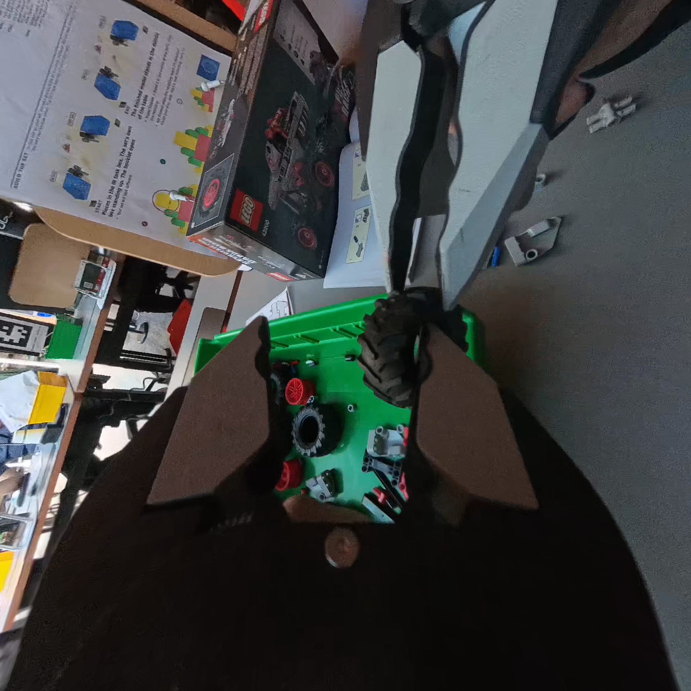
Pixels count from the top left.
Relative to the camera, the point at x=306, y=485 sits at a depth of 0.317 metres.
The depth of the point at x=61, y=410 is 1.349 metres.
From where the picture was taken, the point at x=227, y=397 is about 0.086 metres away.
